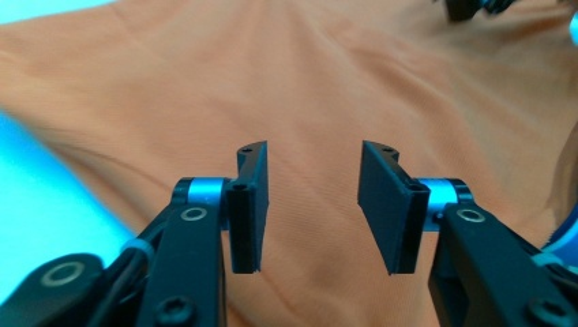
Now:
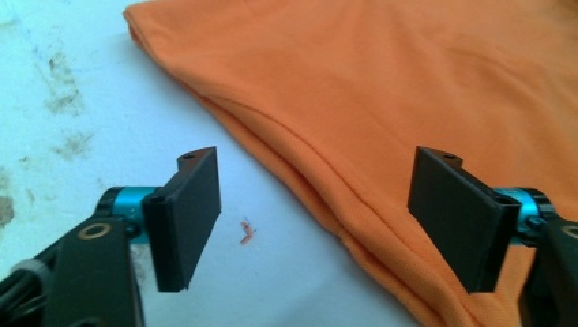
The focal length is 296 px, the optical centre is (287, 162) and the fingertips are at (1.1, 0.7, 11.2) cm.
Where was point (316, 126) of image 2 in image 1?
[190, 167]
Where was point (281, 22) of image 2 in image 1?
[163, 39]
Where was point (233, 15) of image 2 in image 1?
[103, 32]
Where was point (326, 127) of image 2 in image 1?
[202, 166]
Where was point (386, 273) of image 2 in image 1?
out of view
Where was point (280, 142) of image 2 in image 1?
[140, 195]
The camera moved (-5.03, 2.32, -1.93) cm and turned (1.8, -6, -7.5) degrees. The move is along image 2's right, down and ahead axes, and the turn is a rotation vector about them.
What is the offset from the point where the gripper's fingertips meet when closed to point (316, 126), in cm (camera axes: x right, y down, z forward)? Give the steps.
Same point in image 1: (190, 167)
Lens distortion: small
Without the rotation = (190, 167) rotated by (-1.8, 6, 7.5) degrees = (223, 166)
Shift in x = 223 - 316 = -93 px
Pixels from centre = 223 - 287 = -64 px
Depth = (focal length * move right - pixels from centre * move ahead) / shift = (296 * (-5.03) - (-64) * (-1.93)) / (-93) = (-1488.88 - 123.52) / (-93) = -1612.4 / (-93) = 17.3 cm
Right of the camera = (x - centre x) * depth / focal length = (316 - 287) * 17.3 / 296 = 1.7 cm
Down from the camera = (y - centre y) * depth / focal length = (126 - 162) * 17.3 / 296 = -2.1 cm
From the fingertips = (right, down, depth) - fingertips = (1.7, -2.1, 17.3) - (1.1, 0.7, 11.2) = (0.6, -2.8, 6.1) cm
Between the fingers? no
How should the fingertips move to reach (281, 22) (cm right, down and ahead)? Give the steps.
Same point in image 1: (163, 39)
Lens distortion: small
Without the rotation = (163, 39) rotated by (-1.8, 6, 7.5) degrees = (215, 41)
Shift in x = 215 - 281 = -66 px
Pixels from centre = 215 - 287 = -72 px
Depth = (focal length * move right - pixels from centre * move ahead) / shift = (296 * (-5.03) - (-72) * (-1.93)) / (-66) = (-1488.88 - 138.96) / (-66) = -1627.84 / (-66) = 24.7 cm
Right of the camera = (x - centre x) * depth / focal length = (281 - 287) * 24.7 / 296 = -0.5 cm
Down from the camera = (y - centre y) * depth / focal length = (22 - 162) * 24.7 / 296 = -11.7 cm
From the fingertips = (right, down, depth) - fingertips = (-0.5, -11.7, 24.7) - (1.1, 0.7, 11.2) = (-1.6, -12.4, 13.5) cm
Between the fingers? no
